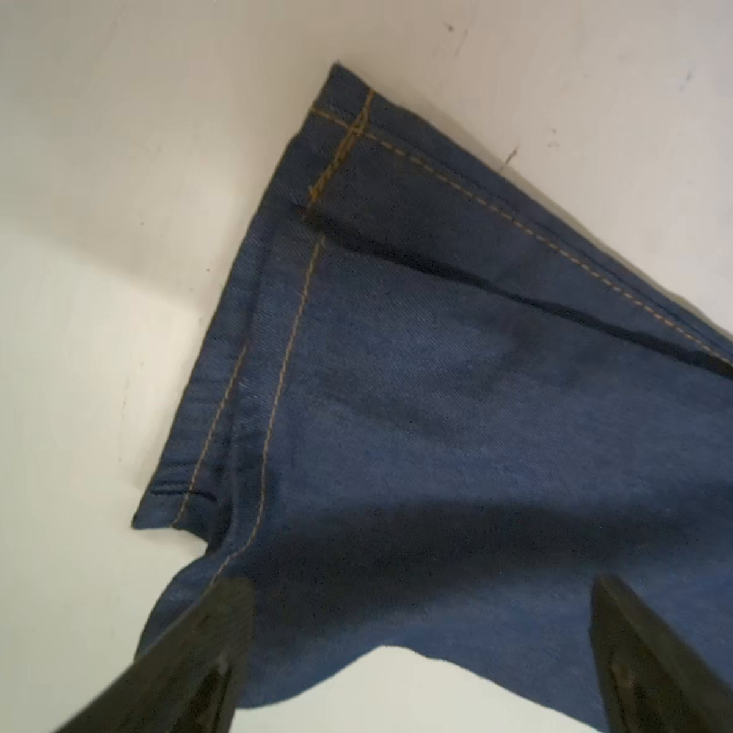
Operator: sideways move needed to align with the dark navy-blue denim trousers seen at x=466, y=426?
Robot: Maybe 1.8 cm right.
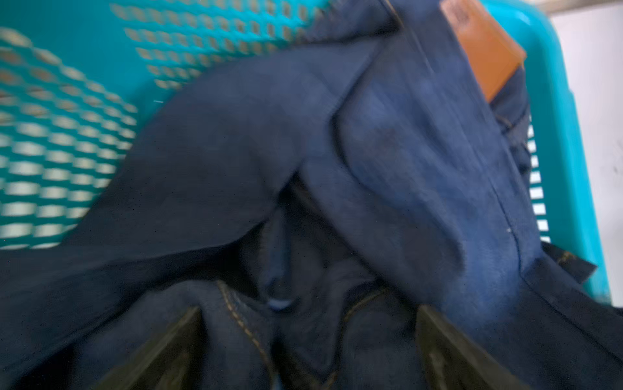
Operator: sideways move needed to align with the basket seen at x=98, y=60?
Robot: Maybe 14.8 cm left.
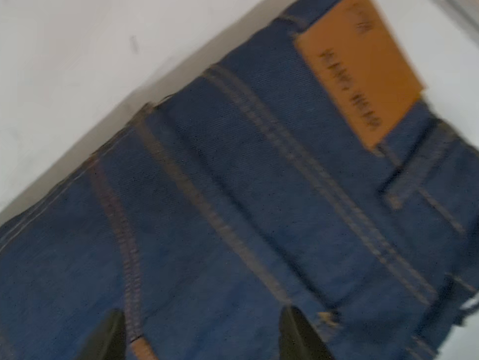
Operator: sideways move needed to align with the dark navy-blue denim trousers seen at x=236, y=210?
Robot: Maybe 2.2 cm right.
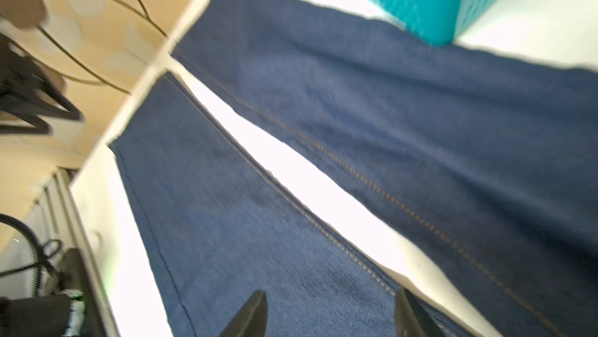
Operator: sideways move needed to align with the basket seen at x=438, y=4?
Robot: Maybe 7.8 cm right.
